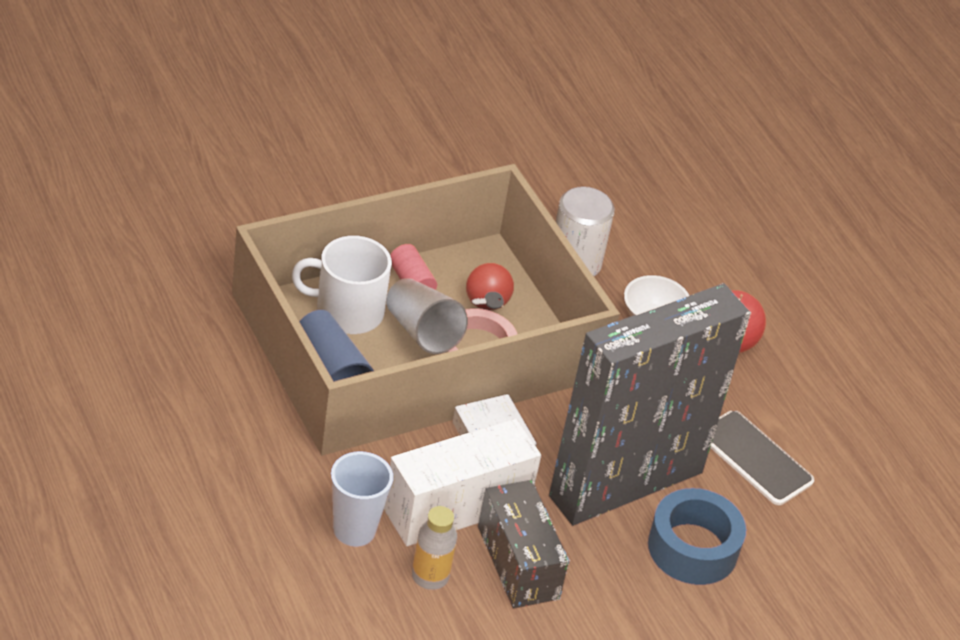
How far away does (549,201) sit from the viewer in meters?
3.139

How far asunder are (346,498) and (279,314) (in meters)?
0.298

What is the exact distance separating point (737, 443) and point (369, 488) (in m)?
0.498

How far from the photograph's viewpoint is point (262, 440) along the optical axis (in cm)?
275.5

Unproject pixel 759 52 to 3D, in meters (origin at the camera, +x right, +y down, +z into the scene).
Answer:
(0.432, -0.413, 3.449)

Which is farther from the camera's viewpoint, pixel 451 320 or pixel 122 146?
pixel 122 146

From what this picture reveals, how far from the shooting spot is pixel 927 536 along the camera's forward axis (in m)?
2.784

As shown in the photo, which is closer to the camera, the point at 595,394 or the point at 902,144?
the point at 595,394

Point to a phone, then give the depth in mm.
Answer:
(759, 459), 2829 mm

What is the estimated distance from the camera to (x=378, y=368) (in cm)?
286.3

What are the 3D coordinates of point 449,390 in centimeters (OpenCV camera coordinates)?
(-3.8, 8.8, 277.4)

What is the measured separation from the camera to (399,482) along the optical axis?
103.67 inches

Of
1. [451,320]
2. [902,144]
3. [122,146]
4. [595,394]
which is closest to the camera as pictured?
[595,394]

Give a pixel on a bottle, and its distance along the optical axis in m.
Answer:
[435, 549], 2.572 m

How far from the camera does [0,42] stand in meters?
3.231

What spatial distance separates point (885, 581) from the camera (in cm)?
272.3

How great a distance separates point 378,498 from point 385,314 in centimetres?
40.6

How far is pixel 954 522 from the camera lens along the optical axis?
2807 mm

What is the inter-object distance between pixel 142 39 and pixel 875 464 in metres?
1.239
